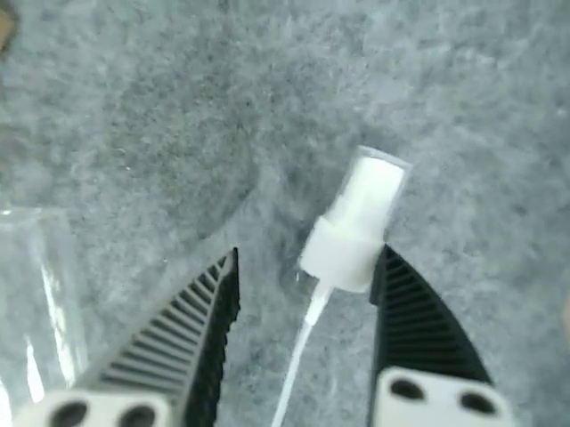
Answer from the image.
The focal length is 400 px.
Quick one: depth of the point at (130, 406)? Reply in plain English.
About 7.1 centimetres.
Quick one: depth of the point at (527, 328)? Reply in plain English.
About 14.8 centimetres.
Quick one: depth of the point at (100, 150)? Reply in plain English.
About 14.9 centimetres.
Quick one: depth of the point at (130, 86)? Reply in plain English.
About 14.8 centimetres.
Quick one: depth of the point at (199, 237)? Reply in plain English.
About 15.0 centimetres.
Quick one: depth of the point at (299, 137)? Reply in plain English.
About 14.6 centimetres.
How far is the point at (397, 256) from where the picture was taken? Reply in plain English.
Somewhere near 12.3 centimetres.
